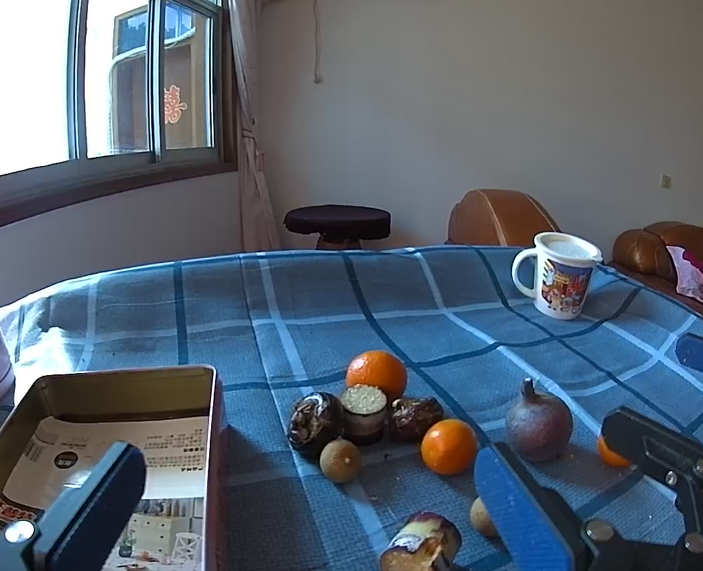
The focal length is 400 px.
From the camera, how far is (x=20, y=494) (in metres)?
0.16

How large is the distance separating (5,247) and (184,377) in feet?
3.52

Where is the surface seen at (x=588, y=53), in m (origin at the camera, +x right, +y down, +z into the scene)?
(1.631, -1.613, 2.009)

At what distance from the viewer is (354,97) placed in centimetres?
240.7

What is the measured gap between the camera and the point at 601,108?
2.12m

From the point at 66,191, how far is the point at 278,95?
5.727 feet

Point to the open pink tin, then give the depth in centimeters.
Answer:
(215,512), 15.6 centimeters

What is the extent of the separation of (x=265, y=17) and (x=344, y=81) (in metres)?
0.76

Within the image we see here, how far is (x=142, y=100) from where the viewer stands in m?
1.55

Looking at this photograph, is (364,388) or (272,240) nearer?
(364,388)

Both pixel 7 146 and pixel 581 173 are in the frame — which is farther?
pixel 581 173

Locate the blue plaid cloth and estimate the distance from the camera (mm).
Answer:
(320, 303), 456 mm

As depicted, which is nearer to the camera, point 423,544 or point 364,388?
point 423,544

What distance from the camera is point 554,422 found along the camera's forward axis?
228mm

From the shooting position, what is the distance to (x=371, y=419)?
0.26 m

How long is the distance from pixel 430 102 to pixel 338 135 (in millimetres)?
644

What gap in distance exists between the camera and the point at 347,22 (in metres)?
2.23

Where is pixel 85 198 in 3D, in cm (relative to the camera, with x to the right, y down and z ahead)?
(-93.4, -34.2, 117.6)

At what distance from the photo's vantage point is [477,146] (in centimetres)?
237.9
